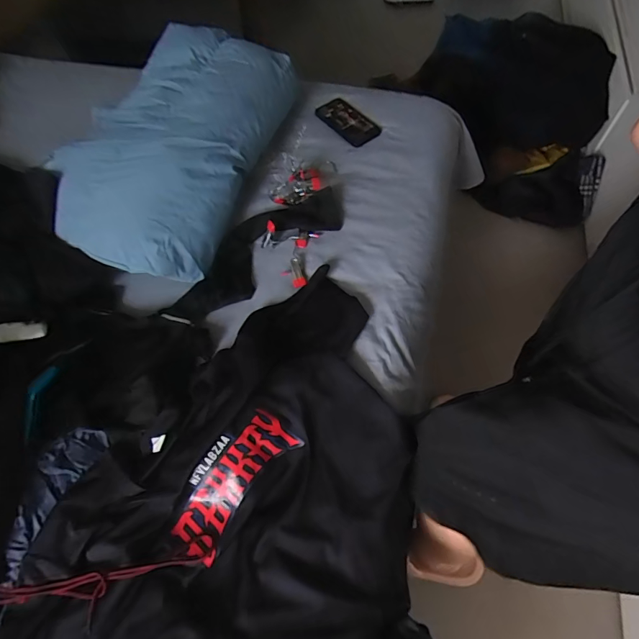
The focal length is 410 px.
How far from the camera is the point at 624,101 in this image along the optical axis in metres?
1.24

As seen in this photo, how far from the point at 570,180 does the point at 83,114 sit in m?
1.54

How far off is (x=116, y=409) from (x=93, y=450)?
6.4cm

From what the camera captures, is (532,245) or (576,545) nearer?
(576,545)

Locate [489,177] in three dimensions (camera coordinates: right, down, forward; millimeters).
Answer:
(571, -477, 1366)

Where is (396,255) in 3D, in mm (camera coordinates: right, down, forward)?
(146, -123, 778)

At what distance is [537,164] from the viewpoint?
1.38m

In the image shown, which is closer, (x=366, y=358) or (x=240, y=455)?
(x=240, y=455)

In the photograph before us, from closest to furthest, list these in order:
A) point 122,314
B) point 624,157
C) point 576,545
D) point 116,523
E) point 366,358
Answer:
point 576,545
point 116,523
point 366,358
point 122,314
point 624,157

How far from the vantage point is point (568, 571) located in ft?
1.47

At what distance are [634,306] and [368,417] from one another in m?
0.37

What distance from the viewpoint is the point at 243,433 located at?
570 mm

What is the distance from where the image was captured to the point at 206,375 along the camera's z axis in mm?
603

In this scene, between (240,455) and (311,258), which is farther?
(311,258)

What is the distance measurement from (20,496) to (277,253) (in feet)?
1.77

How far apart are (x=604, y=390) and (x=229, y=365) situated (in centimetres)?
47.1

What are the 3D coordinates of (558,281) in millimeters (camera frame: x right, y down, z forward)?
(728, -117, 1239)

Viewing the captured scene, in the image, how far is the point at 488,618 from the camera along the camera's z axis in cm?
95.9

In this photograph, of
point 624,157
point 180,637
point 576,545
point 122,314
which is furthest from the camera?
point 624,157

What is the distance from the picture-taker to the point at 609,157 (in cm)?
128.7

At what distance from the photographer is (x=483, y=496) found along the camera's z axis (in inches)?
19.42

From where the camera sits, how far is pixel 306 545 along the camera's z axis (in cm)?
54.2

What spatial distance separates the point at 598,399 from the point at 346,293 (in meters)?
0.44
